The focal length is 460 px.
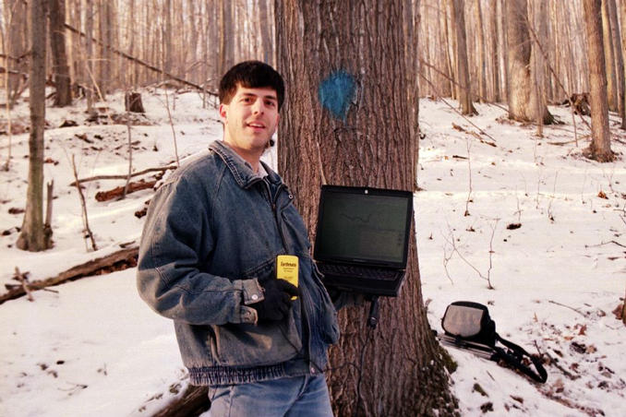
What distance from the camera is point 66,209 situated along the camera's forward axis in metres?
9.81

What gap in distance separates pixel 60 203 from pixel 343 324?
9.49m

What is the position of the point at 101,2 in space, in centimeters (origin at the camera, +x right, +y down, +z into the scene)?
(-991, -966, 2133)

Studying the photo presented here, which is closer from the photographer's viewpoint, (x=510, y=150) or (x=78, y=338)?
(x=78, y=338)

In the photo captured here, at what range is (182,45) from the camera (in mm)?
33406

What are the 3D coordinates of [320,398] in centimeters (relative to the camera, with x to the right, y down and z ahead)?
(3, 76, 182)

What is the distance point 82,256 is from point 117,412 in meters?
3.91

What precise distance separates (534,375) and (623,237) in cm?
465

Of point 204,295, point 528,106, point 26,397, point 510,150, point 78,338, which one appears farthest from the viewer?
point 528,106

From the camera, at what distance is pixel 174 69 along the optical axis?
30.2 meters

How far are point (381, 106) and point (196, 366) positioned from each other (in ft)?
5.86

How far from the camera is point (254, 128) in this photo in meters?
1.77

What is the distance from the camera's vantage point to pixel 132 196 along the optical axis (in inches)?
402

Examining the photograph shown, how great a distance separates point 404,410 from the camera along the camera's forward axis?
2.78 meters

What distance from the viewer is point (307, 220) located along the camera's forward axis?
106 inches

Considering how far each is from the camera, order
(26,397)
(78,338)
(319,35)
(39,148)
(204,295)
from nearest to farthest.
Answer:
(204,295), (319,35), (26,397), (78,338), (39,148)

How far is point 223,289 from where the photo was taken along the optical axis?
149 cm

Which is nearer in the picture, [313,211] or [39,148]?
[313,211]

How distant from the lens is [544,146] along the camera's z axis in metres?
14.2

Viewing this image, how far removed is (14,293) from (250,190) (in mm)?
5028

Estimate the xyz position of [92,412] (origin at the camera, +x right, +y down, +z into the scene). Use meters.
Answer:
(-1.48, 1.37, 3.06)

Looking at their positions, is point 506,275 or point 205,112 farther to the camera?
point 205,112

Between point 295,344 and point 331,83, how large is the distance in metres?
1.57
